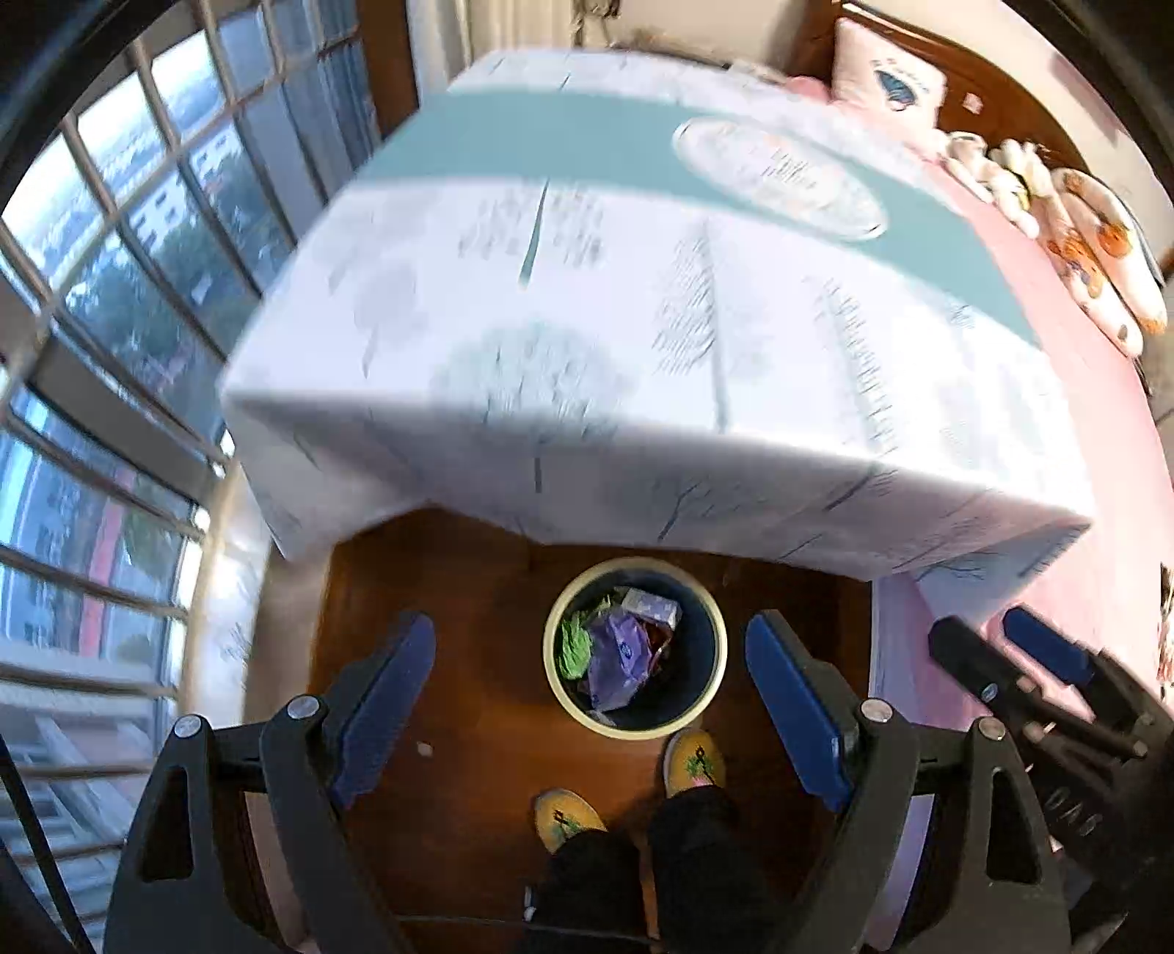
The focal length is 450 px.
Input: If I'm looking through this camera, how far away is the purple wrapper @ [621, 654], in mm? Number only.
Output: 621
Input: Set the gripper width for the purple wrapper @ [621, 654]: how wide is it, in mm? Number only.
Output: 88
